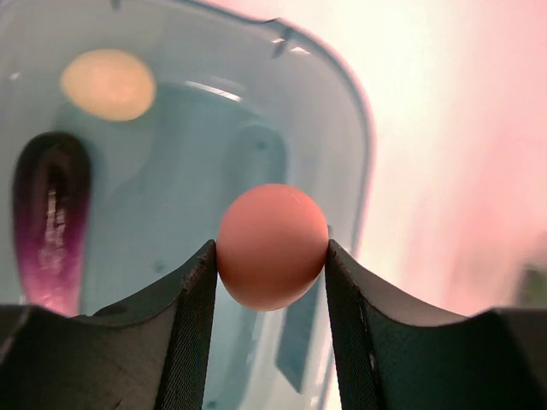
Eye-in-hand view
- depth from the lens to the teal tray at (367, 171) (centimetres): 32.4
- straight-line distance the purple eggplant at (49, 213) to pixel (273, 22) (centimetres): 23.1
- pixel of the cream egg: (107, 84)
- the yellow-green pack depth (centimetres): No yellow-green pack in view.
